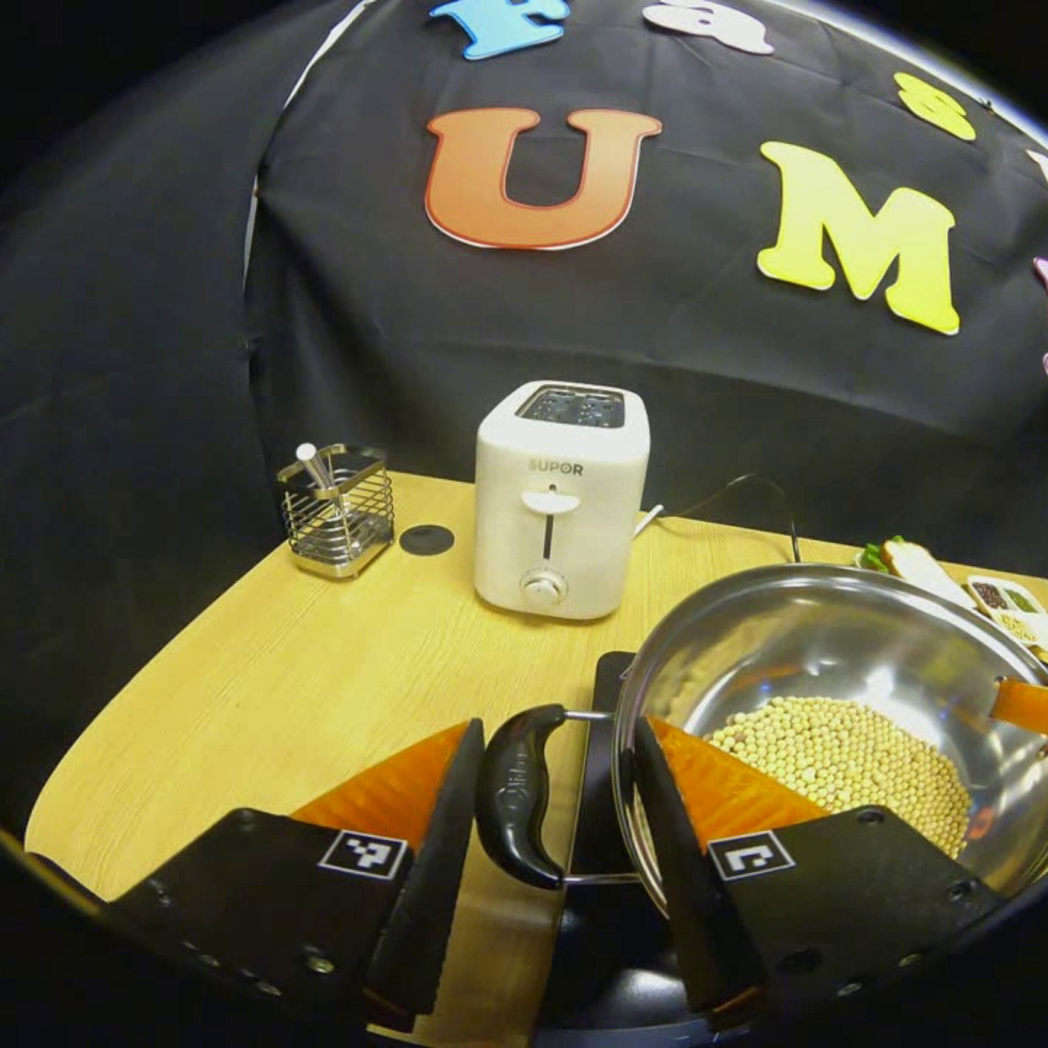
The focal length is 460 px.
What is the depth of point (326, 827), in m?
0.066
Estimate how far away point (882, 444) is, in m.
0.557
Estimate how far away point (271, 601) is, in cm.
31.5
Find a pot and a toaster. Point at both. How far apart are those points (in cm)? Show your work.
Pot: pixel (830, 630), depth ≈ 21.5 cm
Toaster: pixel (565, 438), depth ≈ 28.8 cm
Difference across the image ≈ 19.0 cm
Depth difference = 28.8 - 21.5 = 7.3 cm
Distance = sqrt(difference across the image^2 + depth difference^2) = sqrt(19.0^2 + 7.3^2) = 20.4 cm
